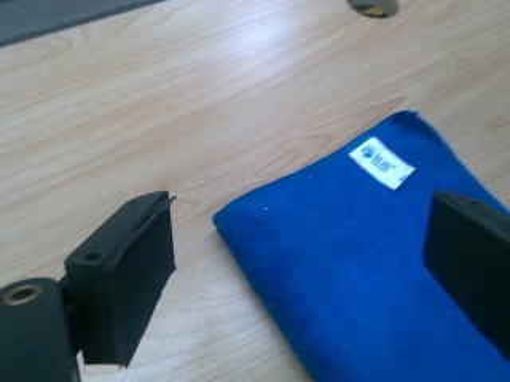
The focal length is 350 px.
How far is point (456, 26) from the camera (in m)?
0.307
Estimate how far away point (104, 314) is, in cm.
6.6
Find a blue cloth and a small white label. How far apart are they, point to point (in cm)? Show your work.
Blue cloth: pixel (324, 233), depth: about 19.3 cm
Small white label: pixel (372, 155), depth: about 21.6 cm
Difference across the image: about 5.7 cm
Depth difference = 21.6 - 19.3 = 2.3 cm
Total distance = sqrt(difference across the image^2 + depth difference^2) = sqrt(5.7^2 + 2.3^2) = 6.1 cm
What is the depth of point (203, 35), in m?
0.275
